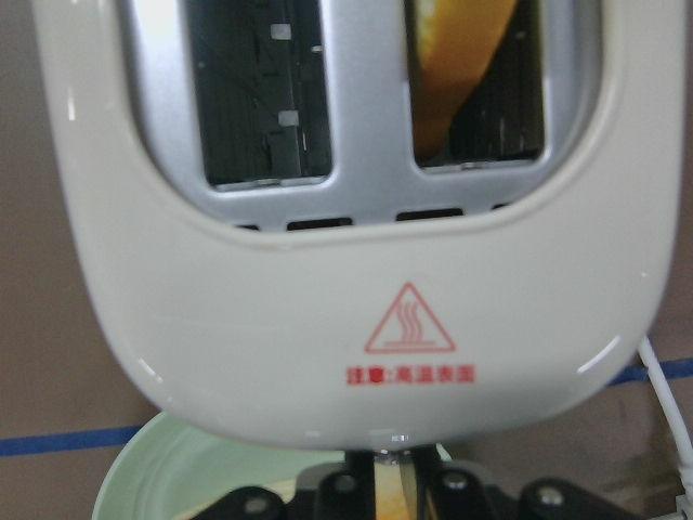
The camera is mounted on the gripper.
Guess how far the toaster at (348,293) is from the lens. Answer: Depth: 9.9 centimetres.
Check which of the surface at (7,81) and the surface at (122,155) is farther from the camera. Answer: The surface at (7,81), I'd say.
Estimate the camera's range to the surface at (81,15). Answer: I'd say 9.4 centimetres.
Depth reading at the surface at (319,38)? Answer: It's 11.2 centimetres away.
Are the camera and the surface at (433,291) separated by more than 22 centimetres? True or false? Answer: false
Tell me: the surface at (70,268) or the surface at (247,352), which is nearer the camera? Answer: The surface at (247,352) is closer to the camera.
